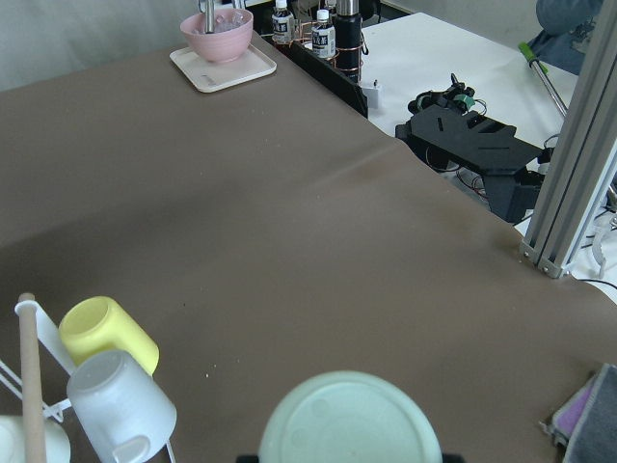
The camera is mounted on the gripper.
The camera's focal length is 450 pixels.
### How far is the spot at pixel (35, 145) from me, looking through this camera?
100 cm

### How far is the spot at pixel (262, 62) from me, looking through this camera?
121 cm

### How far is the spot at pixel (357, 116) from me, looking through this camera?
97 cm

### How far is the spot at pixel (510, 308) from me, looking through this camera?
58 cm

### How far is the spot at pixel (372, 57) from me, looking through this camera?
139 cm

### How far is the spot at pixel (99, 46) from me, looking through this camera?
179 cm

